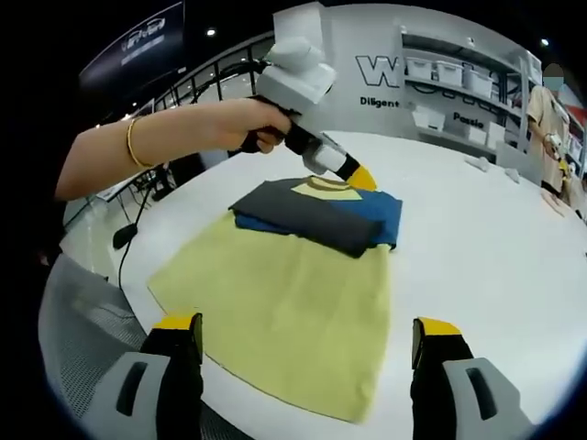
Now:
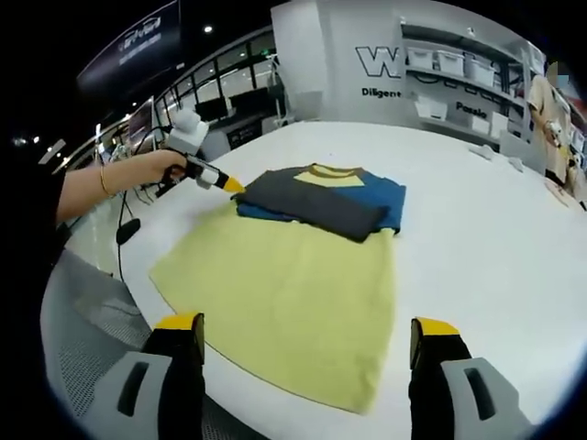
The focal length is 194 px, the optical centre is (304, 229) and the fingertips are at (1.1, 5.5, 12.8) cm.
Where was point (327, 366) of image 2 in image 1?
[323, 377]
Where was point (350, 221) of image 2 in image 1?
[347, 236]
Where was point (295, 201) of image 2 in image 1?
[293, 213]
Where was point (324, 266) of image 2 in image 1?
[321, 280]
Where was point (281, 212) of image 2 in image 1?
[278, 224]
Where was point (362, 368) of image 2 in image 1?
[358, 380]
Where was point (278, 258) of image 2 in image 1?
[276, 272]
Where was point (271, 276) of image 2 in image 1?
[269, 289]
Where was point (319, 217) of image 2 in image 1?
[316, 231]
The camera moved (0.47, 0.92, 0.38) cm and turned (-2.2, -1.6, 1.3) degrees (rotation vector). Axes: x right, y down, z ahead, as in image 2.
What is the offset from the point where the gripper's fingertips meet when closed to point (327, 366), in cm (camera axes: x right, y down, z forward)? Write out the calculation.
In image 1: (323, 377)
Lens distortion: too large to triangulate
Depth by eye ≈ 14.7 cm
Right of the camera ≈ 2.1 cm
Down from the camera ≈ 12.8 cm
From the fingertips = (right, down, depth) - fingertips = (2.1, 12.8, 14.7) - (1.1, 5.5, 12.8) = (1.0, 7.3, 1.9) cm
Between the fingers? no
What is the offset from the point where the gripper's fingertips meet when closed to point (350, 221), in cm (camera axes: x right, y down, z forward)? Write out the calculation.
In image 1: (347, 236)
Lens distortion: small
With the camera's turn undone = (347, 236) rotated by (2.2, 1.6, -1.3) degrees = (353, 228)
Shift in y = 228 - 221 = 7 px, too small to triangulate
Depth by eye ≈ 29.1 cm
Right of the camera ≈ 7.1 cm
Down from the camera ≈ -1.2 cm
From the fingertips = (right, down, depth) - fingertips = (7.1, -1.2, 29.1) - (1.1, 5.5, 12.8) = (6.0, -6.7, 16.3) cm
Between the fingers? no
